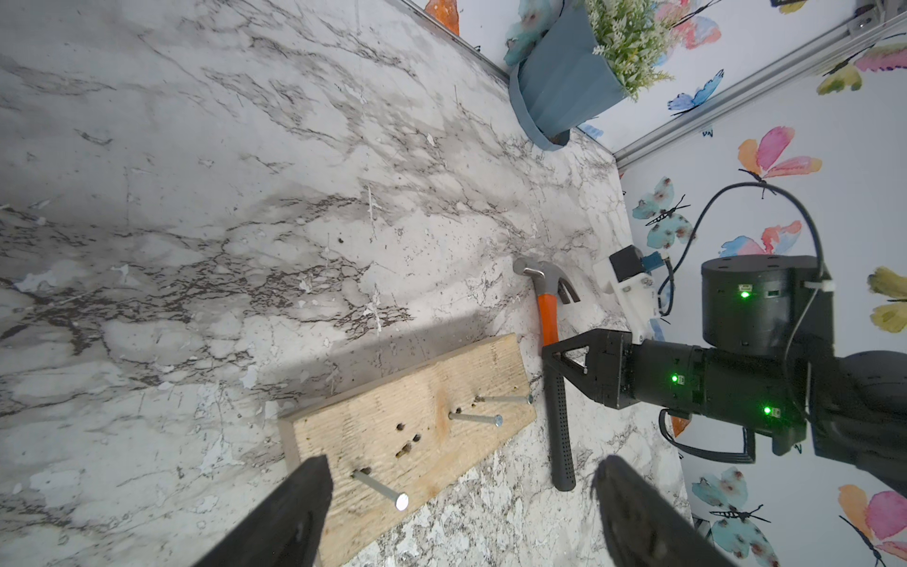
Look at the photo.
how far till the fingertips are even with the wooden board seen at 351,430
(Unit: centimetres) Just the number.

7.6

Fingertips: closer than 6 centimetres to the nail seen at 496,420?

no

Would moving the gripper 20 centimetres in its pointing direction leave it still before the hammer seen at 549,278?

yes

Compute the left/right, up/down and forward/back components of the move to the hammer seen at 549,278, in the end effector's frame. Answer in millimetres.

right 117 / down 85 / forward 307

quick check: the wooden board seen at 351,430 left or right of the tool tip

left

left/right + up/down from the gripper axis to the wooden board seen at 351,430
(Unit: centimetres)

left 6.6 / down 7.3

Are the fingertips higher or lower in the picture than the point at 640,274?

lower

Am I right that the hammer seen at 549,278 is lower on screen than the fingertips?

no

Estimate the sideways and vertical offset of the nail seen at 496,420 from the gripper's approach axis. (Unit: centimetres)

right 2.5 / down 7.5

